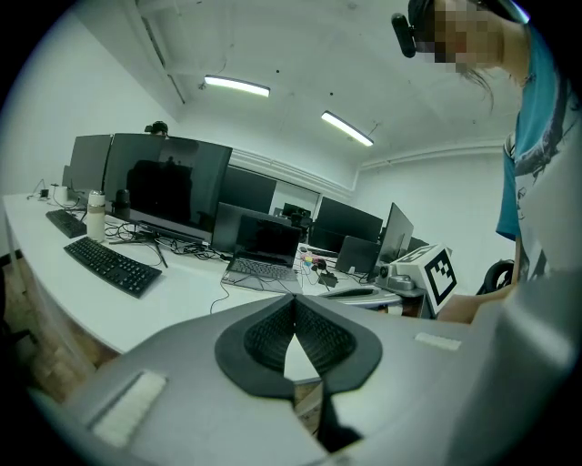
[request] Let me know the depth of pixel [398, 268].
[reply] Around 0.16 meters
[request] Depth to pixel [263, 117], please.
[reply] Around 2.59 meters
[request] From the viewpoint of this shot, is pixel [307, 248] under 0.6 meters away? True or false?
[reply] False
